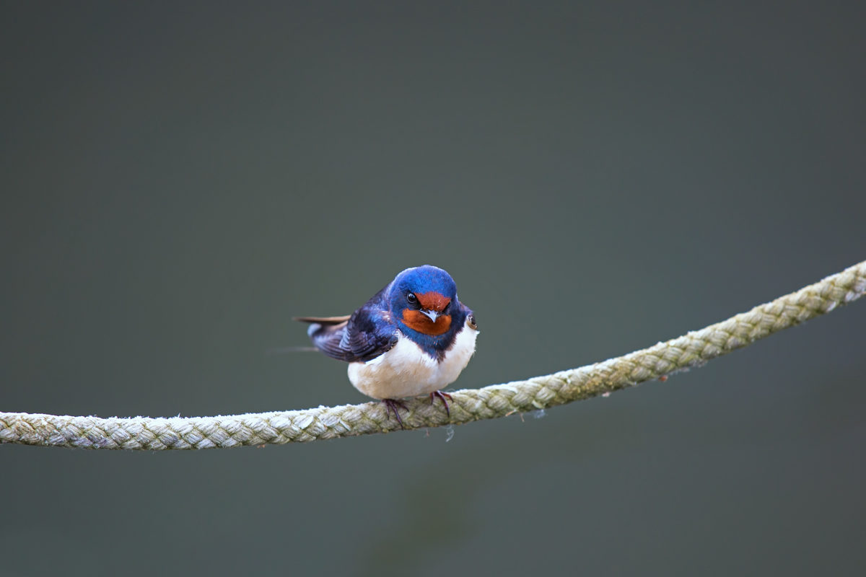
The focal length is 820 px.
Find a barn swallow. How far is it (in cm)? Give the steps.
Position in the image: (403, 337)
Endpoints: (330, 356), (473, 318)
Size in pixels = √((473 - 330)² + (356 - 318)²) = 148 px
Physical size ≈ 6.6 cm
Distance = focal length × physical size / size in pixels = 820 × 6.6 / 148 = 36.6 cm
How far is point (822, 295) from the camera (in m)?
0.373
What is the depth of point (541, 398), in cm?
36.6
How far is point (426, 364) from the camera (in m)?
0.352
